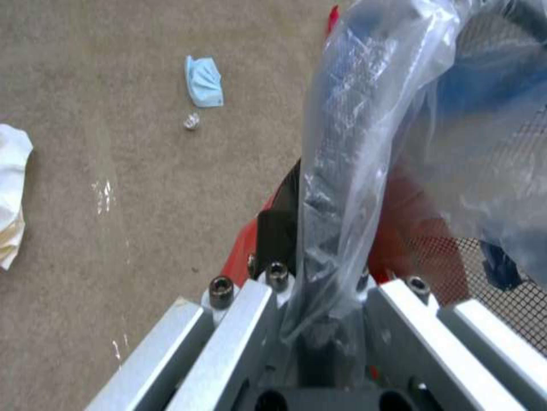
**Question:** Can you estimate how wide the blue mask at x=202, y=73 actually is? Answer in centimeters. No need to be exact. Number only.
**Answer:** 8

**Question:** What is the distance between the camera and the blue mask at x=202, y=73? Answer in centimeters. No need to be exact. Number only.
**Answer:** 64

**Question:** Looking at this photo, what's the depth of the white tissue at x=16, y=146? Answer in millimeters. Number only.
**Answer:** 465

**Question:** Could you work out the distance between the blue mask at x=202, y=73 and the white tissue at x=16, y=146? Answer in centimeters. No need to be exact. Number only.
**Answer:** 36

